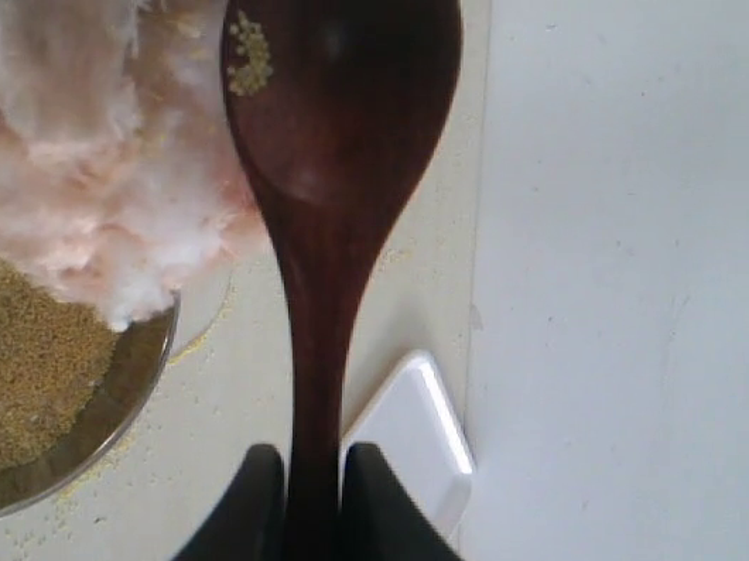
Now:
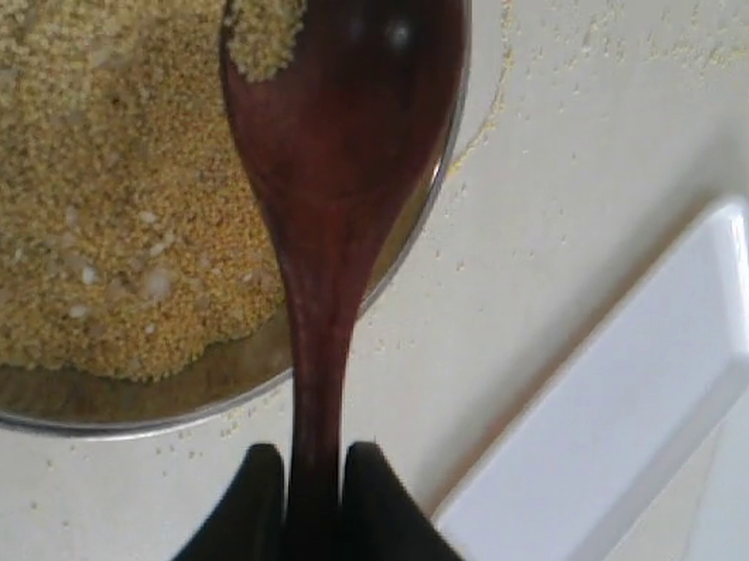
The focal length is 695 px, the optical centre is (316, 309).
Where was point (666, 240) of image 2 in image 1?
[378, 386]
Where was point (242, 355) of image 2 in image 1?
[31, 472]
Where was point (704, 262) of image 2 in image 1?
[411, 401]
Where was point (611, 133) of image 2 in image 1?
hidden
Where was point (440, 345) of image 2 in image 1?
[204, 476]
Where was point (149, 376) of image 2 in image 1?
out of view
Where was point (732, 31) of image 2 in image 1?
[396, 241]
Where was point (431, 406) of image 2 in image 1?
hidden
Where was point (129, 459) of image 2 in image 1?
out of view
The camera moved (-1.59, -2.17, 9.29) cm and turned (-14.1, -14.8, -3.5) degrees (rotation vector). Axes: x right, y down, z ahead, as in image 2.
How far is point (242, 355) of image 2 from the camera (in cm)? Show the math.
In image 1: (31, 472)
Lens distortion: small
Without the rotation = (31, 472) rotated by (14.1, 14.8, 3.5) degrees = (226, 282)
Parallax in y = 282 - 355 = -73 px
Pixels from centre = 282 - 309 = -27 px
Depth = (focal length * move down - pixels from centre * move ahead) / parallax = (695 * (-2.17) - (-27) * 9.29) / (-73) = (-1508.15 - (-250.83)) / (-73) = -1257.32 / (-73) = 17.2 cm
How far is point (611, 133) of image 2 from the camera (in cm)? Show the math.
In image 1: hidden, so can't triangulate
Estimated depth ≈ 30.5 cm
